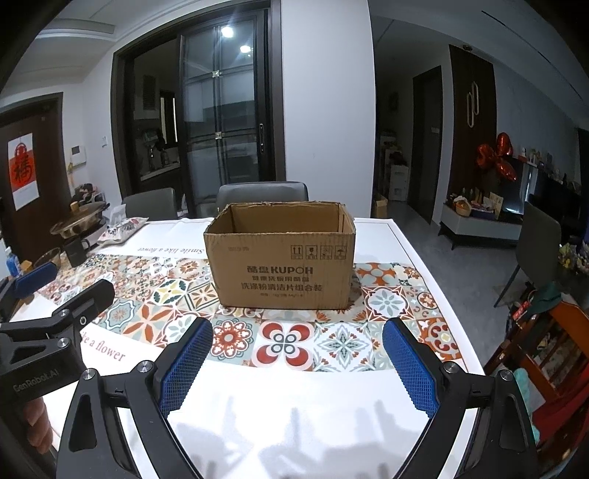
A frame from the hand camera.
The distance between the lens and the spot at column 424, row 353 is 7.6 cm.
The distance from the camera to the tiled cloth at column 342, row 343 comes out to 33.3 cm.
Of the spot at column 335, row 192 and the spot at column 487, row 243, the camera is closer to the spot at column 335, row 192.
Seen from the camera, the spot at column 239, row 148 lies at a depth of 150.7 cm.
